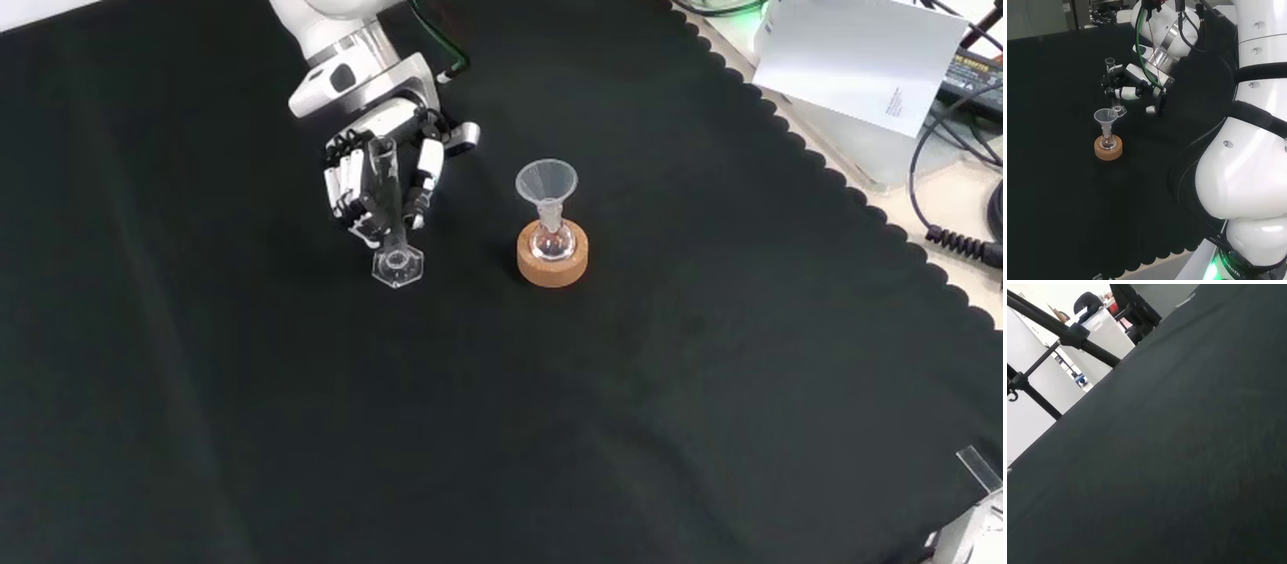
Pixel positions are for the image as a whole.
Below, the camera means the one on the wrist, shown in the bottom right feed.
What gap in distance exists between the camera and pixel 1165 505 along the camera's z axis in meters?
0.206

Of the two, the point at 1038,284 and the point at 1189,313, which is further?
the point at 1038,284

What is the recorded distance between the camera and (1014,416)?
233.4cm

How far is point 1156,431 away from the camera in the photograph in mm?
303

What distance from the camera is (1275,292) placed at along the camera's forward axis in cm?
39.7

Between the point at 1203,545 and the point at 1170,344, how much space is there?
1.289 ft

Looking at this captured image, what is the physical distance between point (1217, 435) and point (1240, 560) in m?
0.097

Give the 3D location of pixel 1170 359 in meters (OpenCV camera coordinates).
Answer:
(0.026, -0.068, 0.458)

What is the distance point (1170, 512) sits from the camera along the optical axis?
0.197m

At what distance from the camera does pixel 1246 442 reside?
0.204 metres

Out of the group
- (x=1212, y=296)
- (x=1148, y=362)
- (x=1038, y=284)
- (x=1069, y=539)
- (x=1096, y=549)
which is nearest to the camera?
(x=1096, y=549)

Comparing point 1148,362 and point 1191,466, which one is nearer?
point 1191,466

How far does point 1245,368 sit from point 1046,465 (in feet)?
0.787

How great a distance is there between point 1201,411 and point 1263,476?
0.108 metres

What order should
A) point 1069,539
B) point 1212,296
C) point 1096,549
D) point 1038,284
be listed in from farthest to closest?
point 1038,284
point 1212,296
point 1069,539
point 1096,549

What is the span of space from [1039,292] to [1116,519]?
21.531ft

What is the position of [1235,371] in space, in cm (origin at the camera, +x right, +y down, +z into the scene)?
(6.0, -3.6, 29.4)

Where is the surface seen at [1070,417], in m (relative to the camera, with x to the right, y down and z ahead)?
(-0.103, -0.008, 0.575)

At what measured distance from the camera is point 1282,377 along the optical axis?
0.776 feet

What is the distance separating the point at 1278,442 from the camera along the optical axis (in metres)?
0.185

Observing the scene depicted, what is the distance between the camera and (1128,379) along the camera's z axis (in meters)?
0.528

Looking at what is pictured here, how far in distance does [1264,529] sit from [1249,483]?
0.030m
